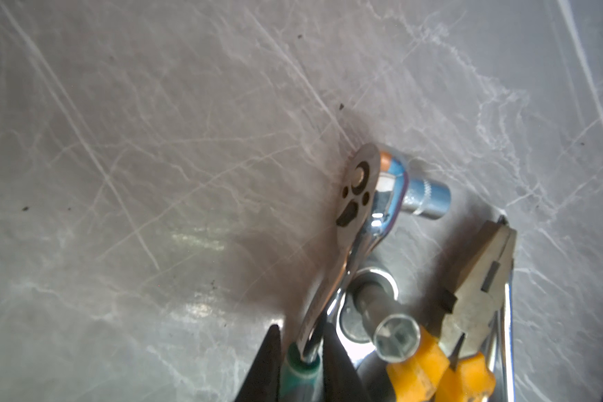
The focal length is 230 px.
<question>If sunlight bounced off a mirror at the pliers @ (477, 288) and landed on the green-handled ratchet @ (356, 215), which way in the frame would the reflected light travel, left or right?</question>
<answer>left</answer>
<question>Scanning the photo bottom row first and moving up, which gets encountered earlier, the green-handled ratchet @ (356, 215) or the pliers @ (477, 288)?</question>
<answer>the pliers</answer>
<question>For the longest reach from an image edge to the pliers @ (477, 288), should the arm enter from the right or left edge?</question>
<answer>left</answer>
